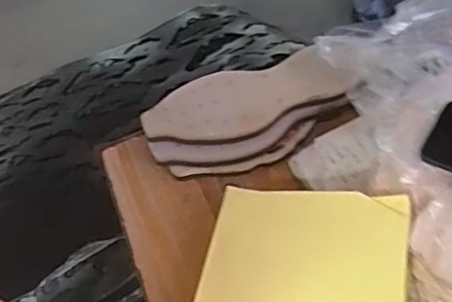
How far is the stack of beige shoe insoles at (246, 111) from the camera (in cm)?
68.9
